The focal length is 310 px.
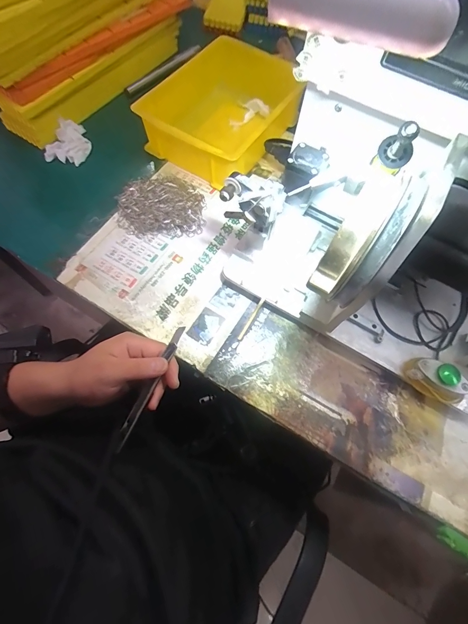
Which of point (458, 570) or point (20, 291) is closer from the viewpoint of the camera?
point (458, 570)

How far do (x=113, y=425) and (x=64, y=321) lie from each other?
0.99 m

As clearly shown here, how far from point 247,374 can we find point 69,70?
1.697ft

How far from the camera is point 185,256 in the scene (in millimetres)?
429

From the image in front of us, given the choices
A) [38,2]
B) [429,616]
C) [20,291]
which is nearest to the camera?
[38,2]

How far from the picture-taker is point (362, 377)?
374 millimetres

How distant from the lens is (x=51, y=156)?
1.556 feet

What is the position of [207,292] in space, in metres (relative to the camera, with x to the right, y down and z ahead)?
(-0.035, -0.026, 0.406)

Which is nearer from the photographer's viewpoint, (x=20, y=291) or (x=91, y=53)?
(x=91, y=53)

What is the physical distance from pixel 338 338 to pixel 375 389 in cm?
7.5

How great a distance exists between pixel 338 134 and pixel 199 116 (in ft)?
0.89

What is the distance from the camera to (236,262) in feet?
1.33

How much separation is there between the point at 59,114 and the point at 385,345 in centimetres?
58.3

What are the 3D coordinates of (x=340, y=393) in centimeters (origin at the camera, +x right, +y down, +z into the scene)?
(12.7, 9.7, 36.6)

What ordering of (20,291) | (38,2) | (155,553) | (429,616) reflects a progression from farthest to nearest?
(20,291)
(429,616)
(38,2)
(155,553)

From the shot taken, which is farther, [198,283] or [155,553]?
[198,283]

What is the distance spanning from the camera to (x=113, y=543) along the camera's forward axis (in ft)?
0.85

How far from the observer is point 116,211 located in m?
0.45

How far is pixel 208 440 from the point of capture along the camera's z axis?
0.47 meters

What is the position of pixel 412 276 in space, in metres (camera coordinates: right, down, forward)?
(0.232, -0.046, 0.399)

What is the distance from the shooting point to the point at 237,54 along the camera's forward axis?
0.49 metres

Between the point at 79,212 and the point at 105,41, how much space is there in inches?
10.92

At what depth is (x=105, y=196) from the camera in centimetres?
46.0
